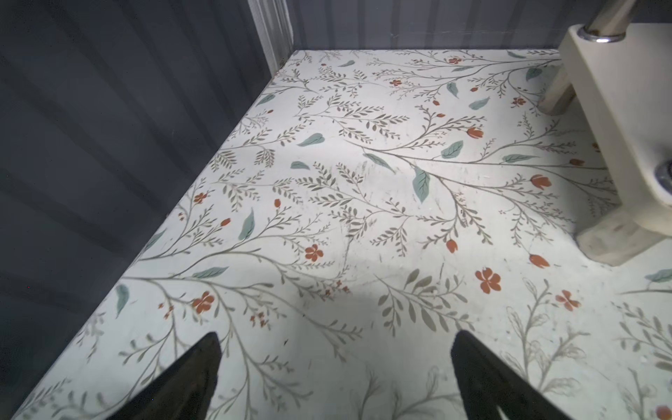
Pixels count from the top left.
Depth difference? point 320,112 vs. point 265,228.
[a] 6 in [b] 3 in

b

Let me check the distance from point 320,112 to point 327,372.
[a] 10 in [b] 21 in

a

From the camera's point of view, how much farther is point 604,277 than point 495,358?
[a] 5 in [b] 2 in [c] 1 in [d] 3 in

d

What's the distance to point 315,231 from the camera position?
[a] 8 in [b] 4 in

a

